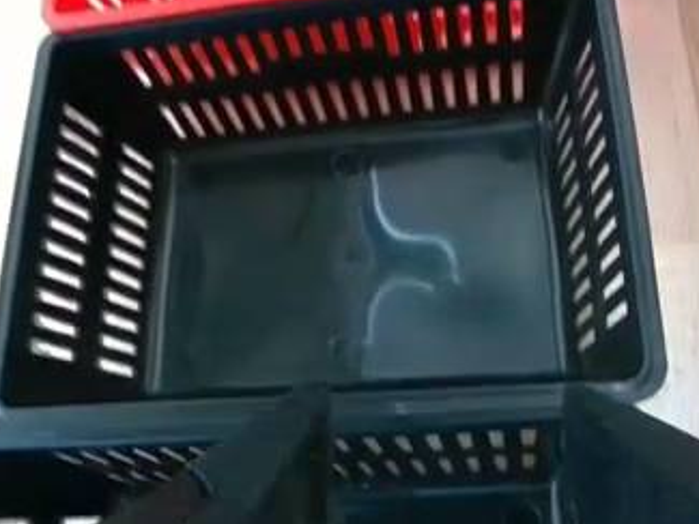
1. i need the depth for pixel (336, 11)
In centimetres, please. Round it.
19 cm
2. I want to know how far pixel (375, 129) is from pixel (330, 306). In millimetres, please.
60 mm
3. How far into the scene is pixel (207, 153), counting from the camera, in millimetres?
239 mm
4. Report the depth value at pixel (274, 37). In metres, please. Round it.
0.20 m
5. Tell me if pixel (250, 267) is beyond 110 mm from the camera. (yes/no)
Yes
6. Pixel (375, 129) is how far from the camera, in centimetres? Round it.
23 cm
